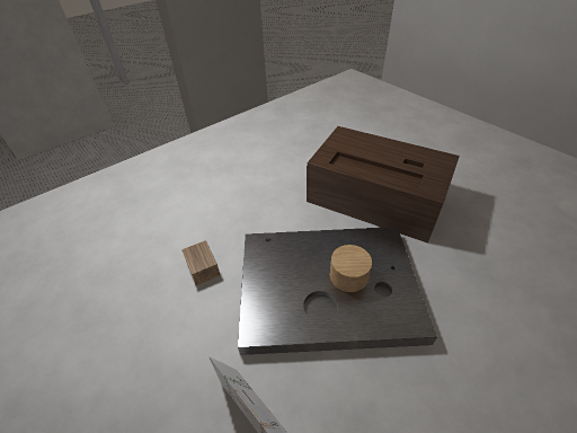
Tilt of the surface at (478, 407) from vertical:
90°
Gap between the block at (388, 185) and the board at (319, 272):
0.6 centimeters
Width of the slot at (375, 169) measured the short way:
3.3 centimeters
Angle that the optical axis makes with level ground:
45°
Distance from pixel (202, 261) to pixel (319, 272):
15.3 centimeters
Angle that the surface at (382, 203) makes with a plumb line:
0°
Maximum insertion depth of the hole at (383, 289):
0.9 centimeters
